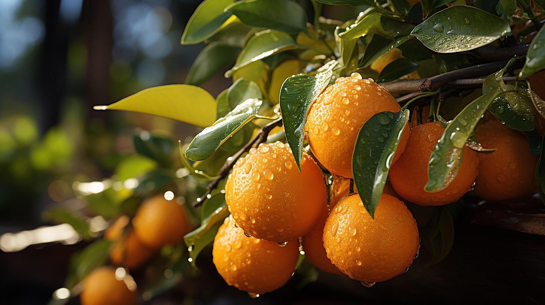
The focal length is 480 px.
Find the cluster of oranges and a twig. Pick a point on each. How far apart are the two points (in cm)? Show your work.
Cluster of oranges: at (345, 219), depth ~ 27.5 cm
Twig: at (448, 86), depth ~ 30.1 cm
Difference in the image plane ~ 10.5 cm
Depth difference = 30.1 - 27.5 = 2.6 cm
Straight-line distance = sqrt(difference in the image plane**2 + depth difference**2) = sqrt(10.5**2 + 2.6**2) = 10.8 cm
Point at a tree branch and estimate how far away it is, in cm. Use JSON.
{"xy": [235, 157], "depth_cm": 34.8}
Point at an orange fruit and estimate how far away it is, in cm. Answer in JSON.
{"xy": [346, 120], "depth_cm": 26.7}
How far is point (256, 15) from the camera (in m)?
0.380
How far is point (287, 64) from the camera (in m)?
0.446
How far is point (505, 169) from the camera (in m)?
0.328
